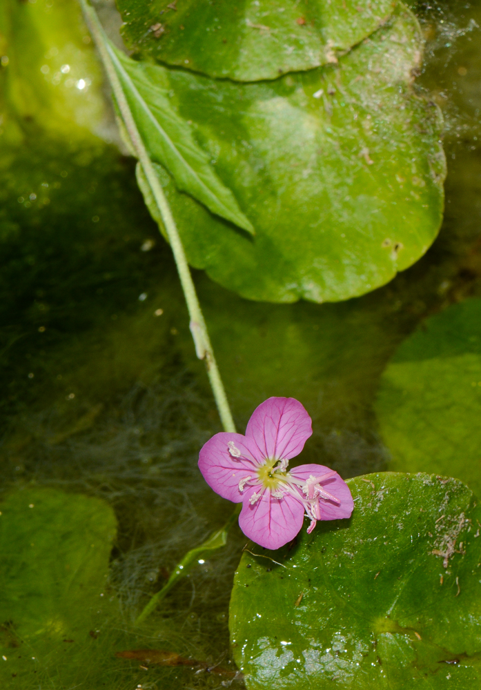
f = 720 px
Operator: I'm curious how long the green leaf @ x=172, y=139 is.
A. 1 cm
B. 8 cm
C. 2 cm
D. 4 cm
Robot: D. 4 cm
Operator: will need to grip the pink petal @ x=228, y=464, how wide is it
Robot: 1 cm
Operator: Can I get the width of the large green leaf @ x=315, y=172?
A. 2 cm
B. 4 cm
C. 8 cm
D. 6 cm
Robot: D. 6 cm
